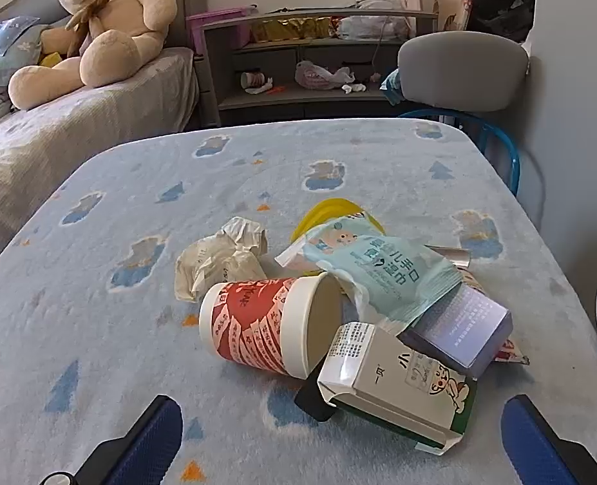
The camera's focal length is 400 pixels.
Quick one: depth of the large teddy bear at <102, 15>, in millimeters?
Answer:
1308
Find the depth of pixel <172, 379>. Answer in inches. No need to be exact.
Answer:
10
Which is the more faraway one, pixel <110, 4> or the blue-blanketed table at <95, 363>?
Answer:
pixel <110, 4>
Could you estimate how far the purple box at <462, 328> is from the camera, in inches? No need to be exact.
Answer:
8
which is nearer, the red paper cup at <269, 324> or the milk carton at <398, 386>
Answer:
milk carton
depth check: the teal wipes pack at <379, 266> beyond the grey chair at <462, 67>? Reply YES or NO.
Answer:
NO.
